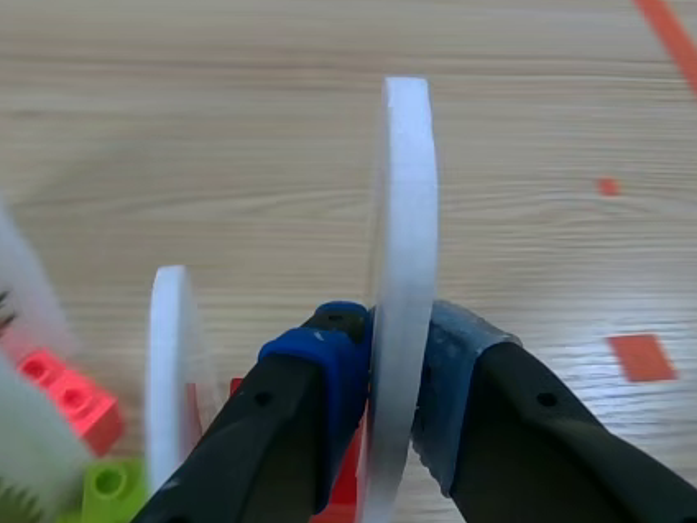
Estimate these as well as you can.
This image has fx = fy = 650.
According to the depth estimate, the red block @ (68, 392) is 0.175 meters from the camera.
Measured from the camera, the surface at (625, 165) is 0.305 meters away.
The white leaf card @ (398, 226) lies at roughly 0.107 meters from the camera.
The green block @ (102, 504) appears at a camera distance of 0.155 meters.
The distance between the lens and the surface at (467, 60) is 0.347 meters.
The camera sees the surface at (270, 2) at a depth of 0.365 meters.
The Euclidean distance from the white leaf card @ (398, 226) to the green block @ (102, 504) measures 0.107 meters.
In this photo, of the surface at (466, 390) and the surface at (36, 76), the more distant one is the surface at (36, 76).
